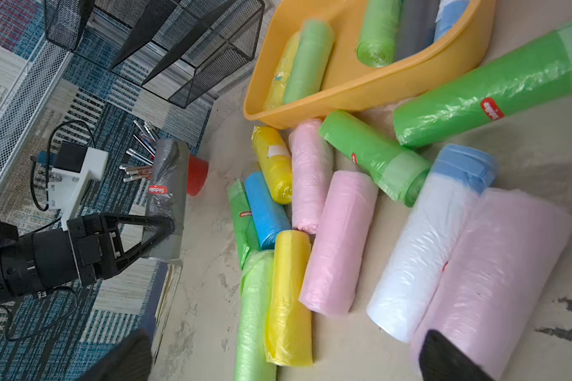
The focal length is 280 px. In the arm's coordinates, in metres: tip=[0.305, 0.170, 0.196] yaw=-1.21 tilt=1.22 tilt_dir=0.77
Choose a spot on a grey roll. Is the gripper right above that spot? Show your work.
Grey roll: at (168, 182)
Going straight down, the gripper lands at: (472, 366)
Offset right in the picture ~ -0.235 m
Offset up in the picture ~ 0.183 m
Picture right, in the arm's axes = (cos(yaw), sin(yaw)) = (cos(-1.21), sin(-1.21)) = (0.353, -0.936)
Picture up, in the arm's axes = (-sin(yaw), cos(yaw)) = (0.936, 0.353)
Move = offset right * picture right + offset up * picture up = -0.235 * (0.353, -0.936) + 0.183 * (0.936, 0.353) = (0.088, 0.285) m
Goal = tip + move = (0.305, 0.170) + (0.088, 0.285) = (0.393, 0.455) m
Distance to move = sqrt(0.088**2 + 0.285**2) = 0.298 m
Lined up (within 0.02 m)? 0.298 >= 0.02, so no
